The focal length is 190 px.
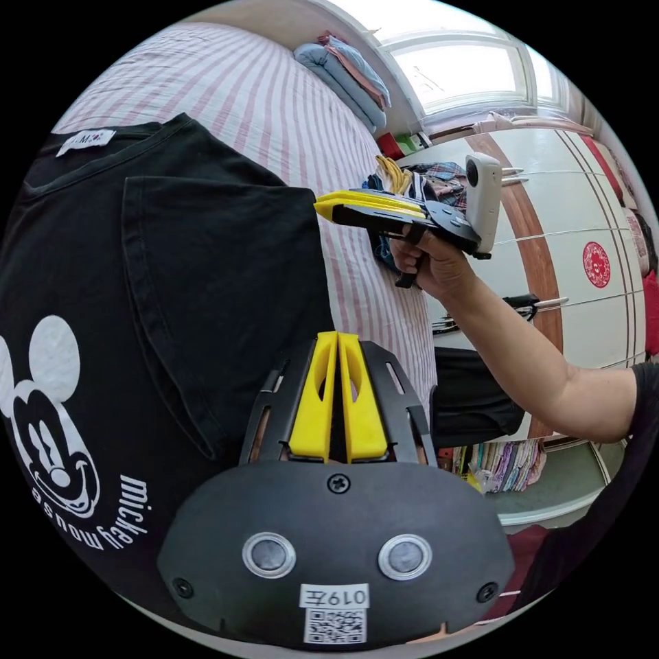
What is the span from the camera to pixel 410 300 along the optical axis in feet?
1.515

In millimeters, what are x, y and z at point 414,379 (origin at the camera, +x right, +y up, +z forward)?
(188, -106, 406)

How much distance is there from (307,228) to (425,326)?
1.584ft

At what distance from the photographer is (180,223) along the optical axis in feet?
0.305

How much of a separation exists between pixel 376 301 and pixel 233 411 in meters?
0.264

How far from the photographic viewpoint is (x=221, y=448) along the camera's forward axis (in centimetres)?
9.7

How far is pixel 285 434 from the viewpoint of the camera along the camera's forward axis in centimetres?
6.4

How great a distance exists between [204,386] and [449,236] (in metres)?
0.224

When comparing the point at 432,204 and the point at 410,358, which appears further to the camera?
the point at 410,358

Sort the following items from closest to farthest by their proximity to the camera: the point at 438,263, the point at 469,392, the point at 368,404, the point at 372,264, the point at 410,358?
the point at 368,404, the point at 438,263, the point at 372,264, the point at 410,358, the point at 469,392

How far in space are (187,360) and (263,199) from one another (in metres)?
0.148

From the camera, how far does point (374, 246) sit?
342 millimetres

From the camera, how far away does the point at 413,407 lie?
73mm

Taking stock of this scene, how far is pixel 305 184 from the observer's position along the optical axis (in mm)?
211

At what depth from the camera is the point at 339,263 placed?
9.59 inches

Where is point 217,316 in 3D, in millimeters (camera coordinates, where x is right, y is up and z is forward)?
(-74, 11, 112)

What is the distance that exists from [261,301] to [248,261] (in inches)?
1.30

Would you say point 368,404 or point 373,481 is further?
point 368,404

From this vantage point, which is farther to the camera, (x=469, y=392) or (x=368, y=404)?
(x=469, y=392)

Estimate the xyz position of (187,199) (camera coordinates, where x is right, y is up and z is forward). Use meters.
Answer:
(-0.103, 0.095, 0.095)

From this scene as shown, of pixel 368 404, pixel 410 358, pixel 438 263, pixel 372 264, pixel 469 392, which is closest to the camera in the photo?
pixel 368 404

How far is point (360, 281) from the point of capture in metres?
0.281
